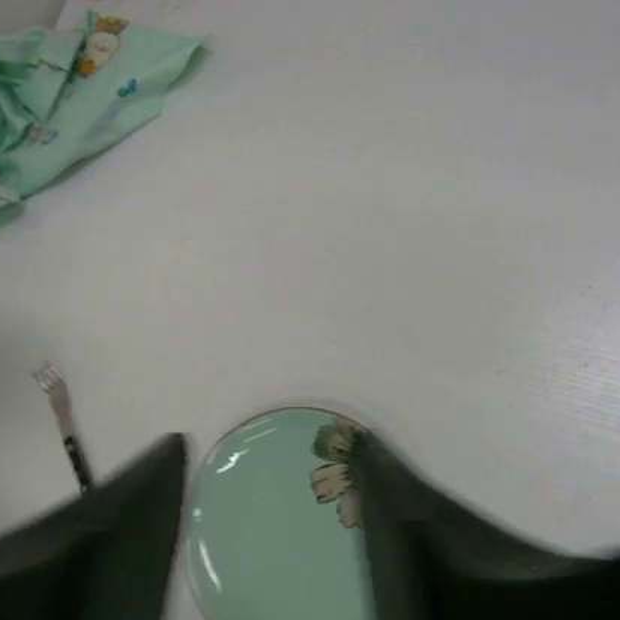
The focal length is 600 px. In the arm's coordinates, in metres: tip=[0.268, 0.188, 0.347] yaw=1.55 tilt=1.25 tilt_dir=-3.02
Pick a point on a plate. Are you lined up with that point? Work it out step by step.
Plate: pixel (273, 544)
Spot straight below the gripper: (465, 528)
Offset right in the image ~ -0.152 m
Offset up in the image ~ -0.005 m
Image right, in the arm's axes = (cos(yaw), sin(yaw)) = (cos(1.55), sin(1.55)) = (0.021, 1.000)
Image up, in the arm's axes = (-sin(yaw), cos(yaw)) = (-1.000, 0.021)
Move = offset right * image right + offset up * image up = -0.152 * (0.021, 1.000) + (-0.005) * (-1.000, 0.021) = (0.002, -0.152) m
New position = tip + move = (0.268, 0.188) + (0.002, -0.152) = (0.270, 0.036) m
Distance to move = sqrt(0.002**2 + (-0.152)**2) = 0.152 m
Lined up (within 0.02 m)? 0.152 >= 0.02, so no
